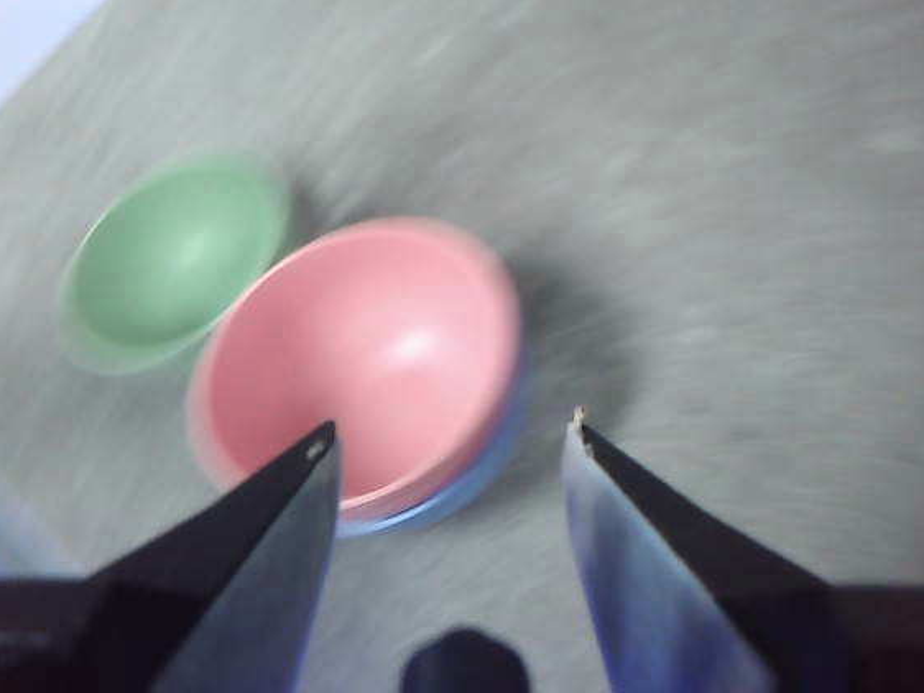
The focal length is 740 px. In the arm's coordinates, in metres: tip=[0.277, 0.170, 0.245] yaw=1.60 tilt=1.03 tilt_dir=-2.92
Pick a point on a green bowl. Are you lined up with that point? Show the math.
Green bowl: at (176, 258)
Spot straight below the gripper: (611, 668)
Gap right in the image ≈ -0.272 m
Gap up in the image ≈ 0.275 m
Image right, in the arm's axes = (cos(yaw), sin(yaw)) = (cos(1.60), sin(1.60)) = (-0.029, 1.000)
Image up, in the arm's axes = (-sin(yaw), cos(yaw)) = (-1.000, -0.029)
Move = gap right * image right + gap up * image up = -0.272 * (-0.029, 1.000) + 0.275 * (-1.000, -0.029) = (-0.267, -0.280) m
Target = tip + move = (0.277, 0.170) + (-0.267, -0.280) = (0.010, -0.110) m
Distance to move = sqrt((-0.267)^2 + (-0.280)^2) = 0.387 m
Lined up (within 0.02 m)? 0.387 >= 0.02, so no
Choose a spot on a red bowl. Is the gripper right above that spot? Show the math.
Red bowl: at (357, 365)
Spot straight below the gripper: (611, 668)
Gap right in the image ≈ -0.112 m
Gap up in the image ≈ 0.144 m
Image right, in the arm's axes = (cos(yaw), sin(yaw)) = (cos(1.60), sin(1.60)) = (-0.029, 1.000)
Image up, in the arm's axes = (-sin(yaw), cos(yaw)) = (-1.000, -0.029)
Move = gap right * image right + gap up * image up = -0.112 * (-0.029, 1.000) + 0.144 * (-1.000, -0.029) = (-0.141, -0.116) m
Target = tip + move = (0.277, 0.170) + (-0.141, -0.116) = (0.136, 0.054) m
Distance to move = sqrt((-0.141)^2 + (-0.116)^2) = 0.183 m
Lined up (within 0.02 m)? 0.183 >= 0.02, so no
